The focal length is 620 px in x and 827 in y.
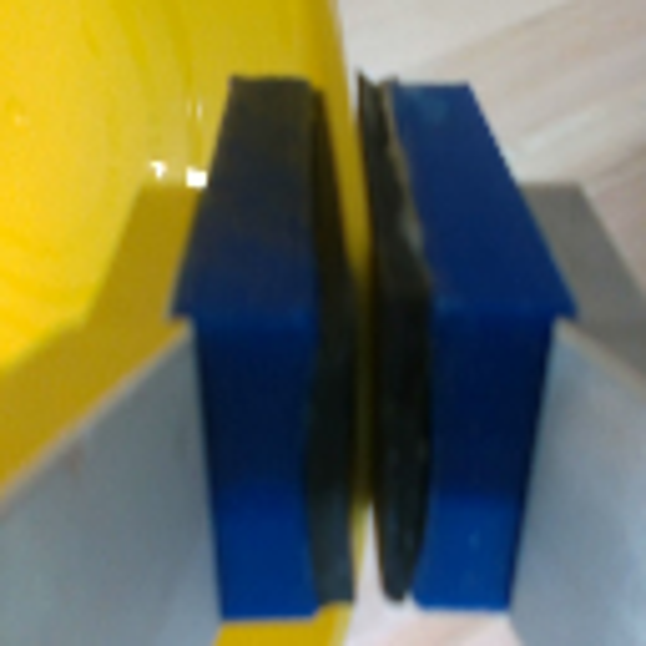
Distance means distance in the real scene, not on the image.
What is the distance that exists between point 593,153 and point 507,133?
49 mm

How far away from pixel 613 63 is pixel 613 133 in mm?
26

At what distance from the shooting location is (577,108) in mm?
279

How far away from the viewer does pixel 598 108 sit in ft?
0.930

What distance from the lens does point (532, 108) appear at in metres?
0.271

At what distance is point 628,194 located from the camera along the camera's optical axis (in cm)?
31.0

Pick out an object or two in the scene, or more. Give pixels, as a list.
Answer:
- bowl [103,204]

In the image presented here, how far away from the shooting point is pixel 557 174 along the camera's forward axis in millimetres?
290

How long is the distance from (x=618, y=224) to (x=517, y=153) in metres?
0.075

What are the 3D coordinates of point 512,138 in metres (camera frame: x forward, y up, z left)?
(0.274, 0.060, -0.082)

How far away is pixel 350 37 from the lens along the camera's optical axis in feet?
0.760

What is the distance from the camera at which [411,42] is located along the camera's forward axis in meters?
0.240

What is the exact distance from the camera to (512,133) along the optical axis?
0.273m

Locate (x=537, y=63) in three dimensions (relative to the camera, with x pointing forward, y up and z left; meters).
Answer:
(0.264, 0.081, -0.090)
